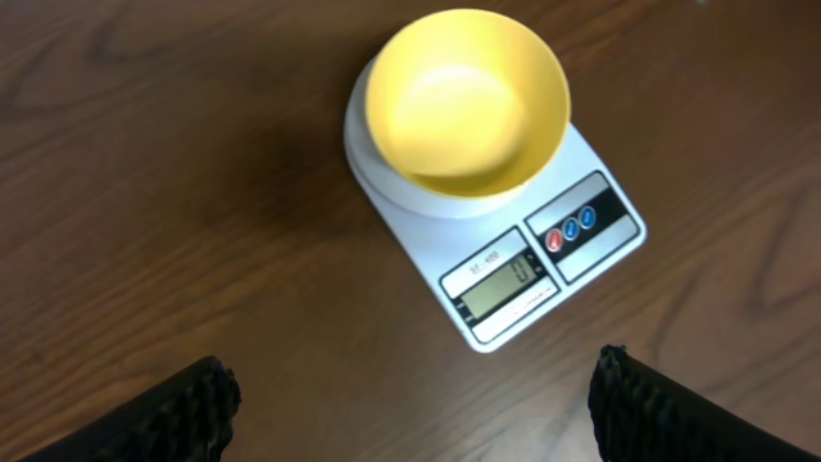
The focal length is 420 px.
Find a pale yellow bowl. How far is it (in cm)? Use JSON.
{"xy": [468, 103], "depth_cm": 28.9}
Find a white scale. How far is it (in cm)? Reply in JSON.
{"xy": [603, 250], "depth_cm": 29.2}
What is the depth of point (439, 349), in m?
0.30
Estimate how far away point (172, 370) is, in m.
0.30
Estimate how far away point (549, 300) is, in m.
0.29
